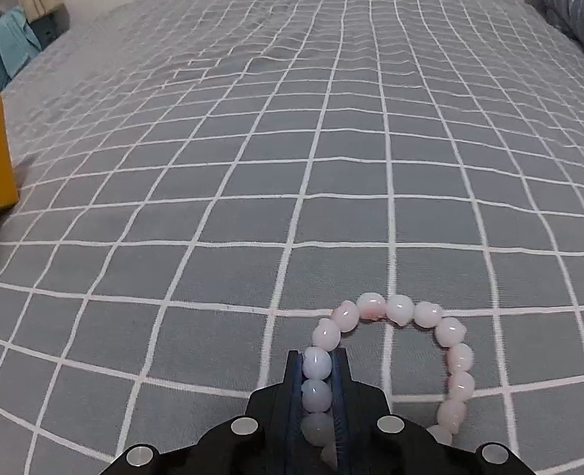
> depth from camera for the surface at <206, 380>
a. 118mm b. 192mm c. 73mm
a. 118mm
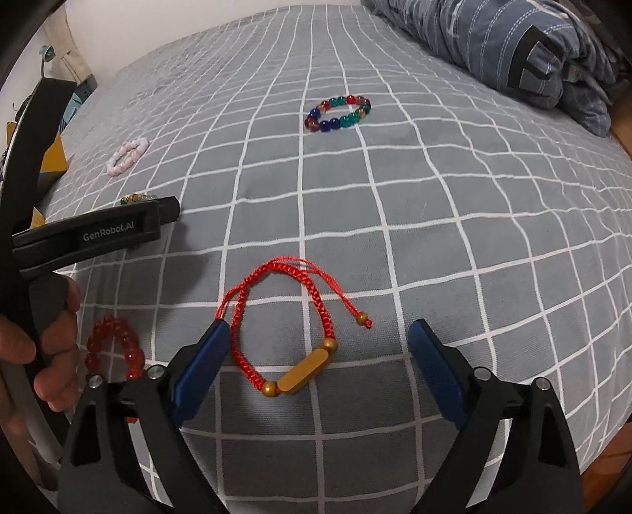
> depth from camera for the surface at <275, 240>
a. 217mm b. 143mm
b. 143mm
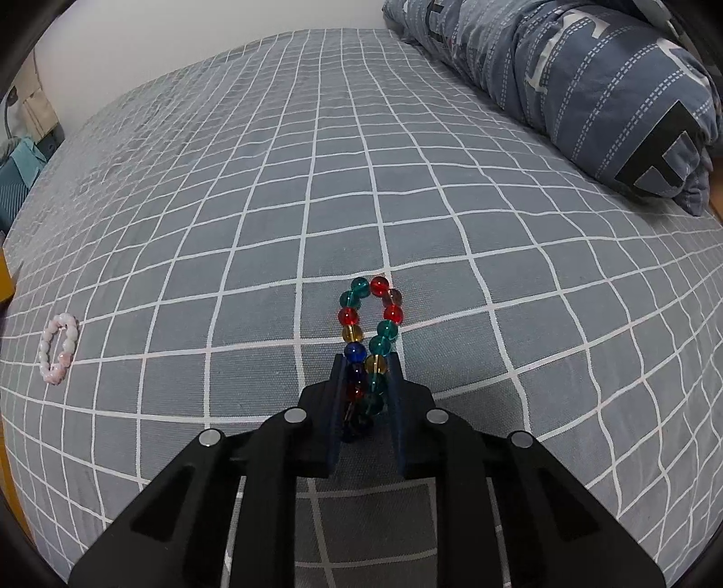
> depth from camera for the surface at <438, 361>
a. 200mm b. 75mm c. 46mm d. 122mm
d. 122mm
